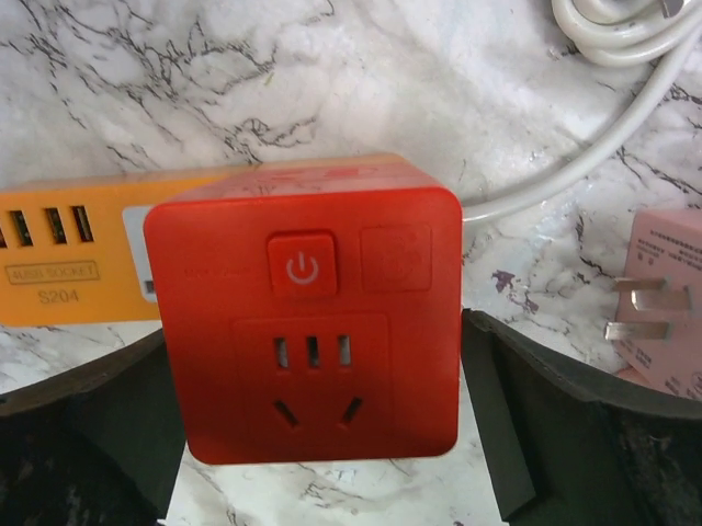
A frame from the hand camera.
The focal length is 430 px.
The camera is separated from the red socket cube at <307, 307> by 82mm.
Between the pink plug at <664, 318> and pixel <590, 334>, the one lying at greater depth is pixel <590, 334>.
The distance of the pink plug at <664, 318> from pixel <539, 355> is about 79mm.
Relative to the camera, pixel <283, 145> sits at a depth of 161mm.
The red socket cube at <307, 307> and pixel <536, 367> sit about 51mm from each other.
